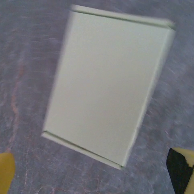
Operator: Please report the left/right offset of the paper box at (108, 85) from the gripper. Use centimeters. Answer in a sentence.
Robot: The lateral offset of the paper box at (108, 85) from the gripper fingertips is 1.8 centimeters right.
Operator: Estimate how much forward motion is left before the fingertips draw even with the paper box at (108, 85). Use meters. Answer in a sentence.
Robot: Looking down the gripper's axis, the fingertips are behind the paper box at (108, 85) by 0.082 meters.
